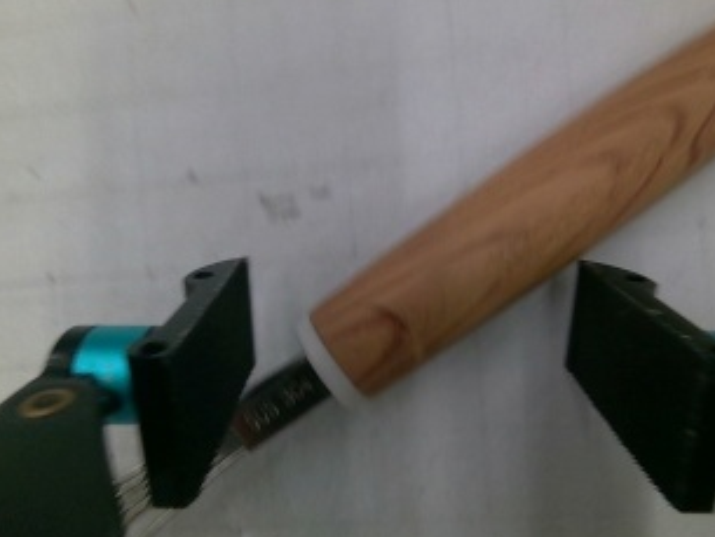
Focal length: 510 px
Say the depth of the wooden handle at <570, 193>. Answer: Approx. 8.6 cm
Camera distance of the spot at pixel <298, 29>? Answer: Approx. 10.8 cm
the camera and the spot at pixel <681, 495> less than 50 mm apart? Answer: No
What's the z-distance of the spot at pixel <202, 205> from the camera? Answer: Approx. 11.0 cm
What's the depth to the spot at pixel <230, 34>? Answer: Approx. 11.0 cm
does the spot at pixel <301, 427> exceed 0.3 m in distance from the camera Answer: No
